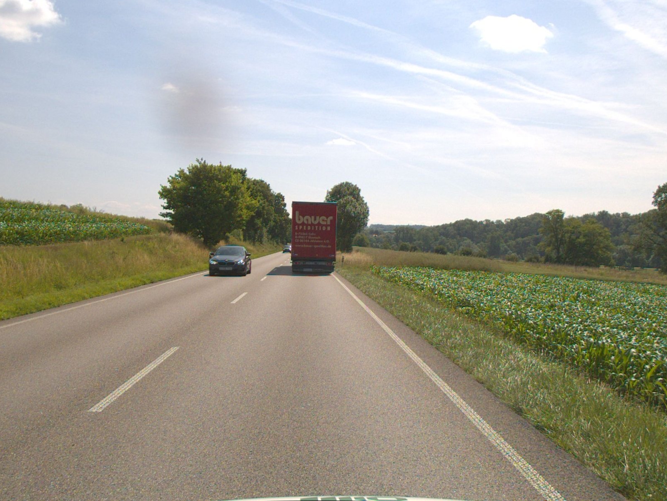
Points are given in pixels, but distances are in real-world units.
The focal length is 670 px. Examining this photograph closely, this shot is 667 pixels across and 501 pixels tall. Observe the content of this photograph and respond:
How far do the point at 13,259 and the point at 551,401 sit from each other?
2001 centimetres

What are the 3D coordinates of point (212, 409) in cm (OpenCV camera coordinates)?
(-115, 143, 636)

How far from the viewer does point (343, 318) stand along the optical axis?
47.6 feet

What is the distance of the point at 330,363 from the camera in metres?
8.86

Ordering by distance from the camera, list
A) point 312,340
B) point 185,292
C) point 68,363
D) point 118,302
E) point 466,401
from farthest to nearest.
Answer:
point 185,292, point 118,302, point 312,340, point 68,363, point 466,401

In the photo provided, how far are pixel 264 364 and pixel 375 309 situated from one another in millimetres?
8138

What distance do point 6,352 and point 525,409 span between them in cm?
702

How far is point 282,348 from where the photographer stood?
10.2 m

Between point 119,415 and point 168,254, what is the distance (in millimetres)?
39468

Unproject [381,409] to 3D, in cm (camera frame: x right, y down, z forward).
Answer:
(45, 143, 635)

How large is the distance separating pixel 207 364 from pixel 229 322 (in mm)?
4634

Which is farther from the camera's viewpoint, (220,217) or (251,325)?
(220,217)

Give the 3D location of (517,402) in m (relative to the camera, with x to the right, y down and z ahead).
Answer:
(1.80, 1.42, 6.63)

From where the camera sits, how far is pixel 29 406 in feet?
21.0

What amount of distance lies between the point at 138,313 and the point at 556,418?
11081 millimetres

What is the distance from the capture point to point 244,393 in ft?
23.2

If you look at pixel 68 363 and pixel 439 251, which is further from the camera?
pixel 439 251

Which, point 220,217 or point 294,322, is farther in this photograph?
point 220,217

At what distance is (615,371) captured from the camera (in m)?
10.5

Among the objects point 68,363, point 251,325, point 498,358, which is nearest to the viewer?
point 68,363

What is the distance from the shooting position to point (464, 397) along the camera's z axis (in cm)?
698

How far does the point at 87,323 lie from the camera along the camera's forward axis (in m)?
12.7

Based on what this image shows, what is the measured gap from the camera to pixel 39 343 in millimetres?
10307
